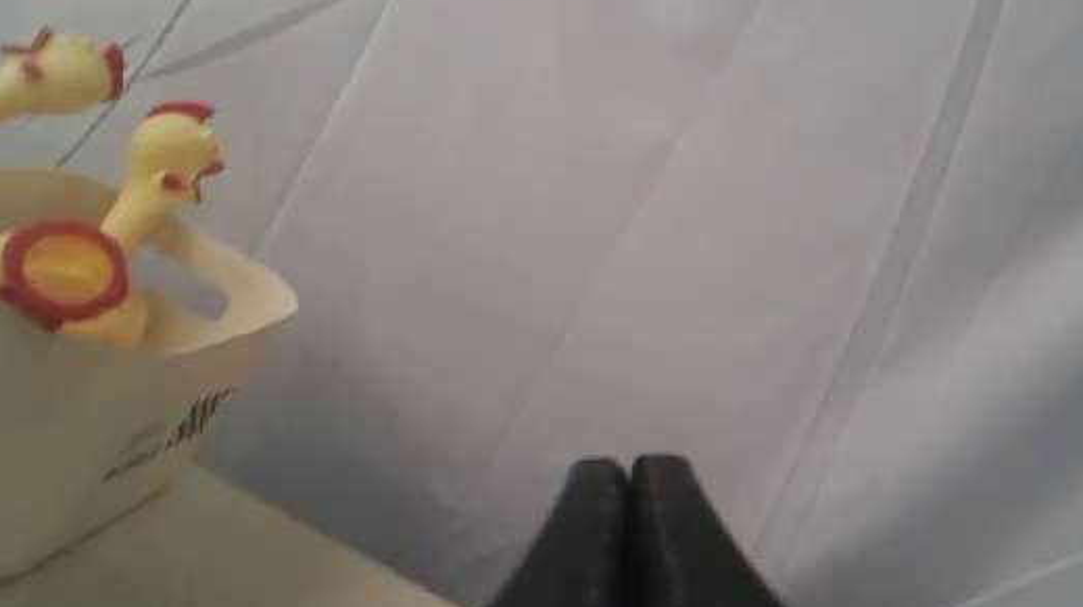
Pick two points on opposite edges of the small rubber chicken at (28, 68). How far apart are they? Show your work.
Actual size ≈ 4.5 cm
Edge pixels: (19, 45), (46, 112)
Apparent size = √((46 - 19)² + (112 - 45)²) = 72 px
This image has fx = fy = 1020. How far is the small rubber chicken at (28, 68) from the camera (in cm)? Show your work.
Distance from the camera = focal length · actual size / apparent size = 1020 · 4.5 / 72 = 63.8 cm
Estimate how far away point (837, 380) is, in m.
0.804
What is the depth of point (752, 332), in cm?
80.1
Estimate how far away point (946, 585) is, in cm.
81.8
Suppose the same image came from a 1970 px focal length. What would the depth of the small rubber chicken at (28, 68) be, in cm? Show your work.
Distance from the camera = focal length · actual size / apparent size = 1970 · 4.5 / 72 = 123.1 cm
